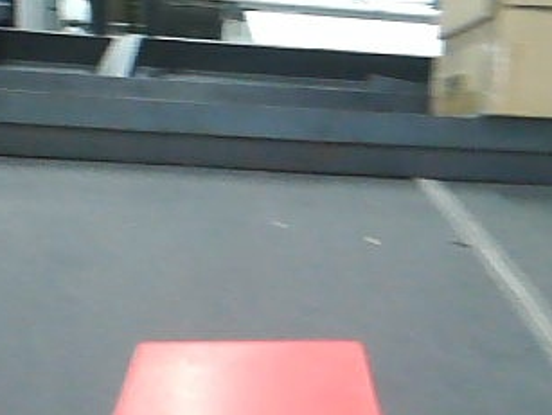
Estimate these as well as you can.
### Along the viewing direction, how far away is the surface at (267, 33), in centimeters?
229 cm

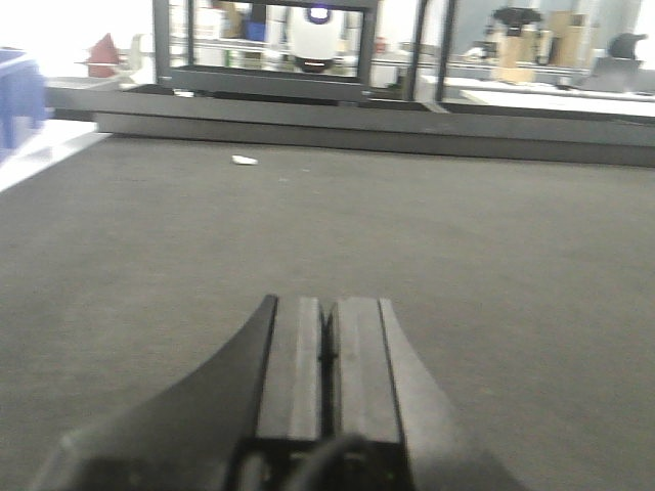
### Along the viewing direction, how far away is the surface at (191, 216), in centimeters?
61 cm

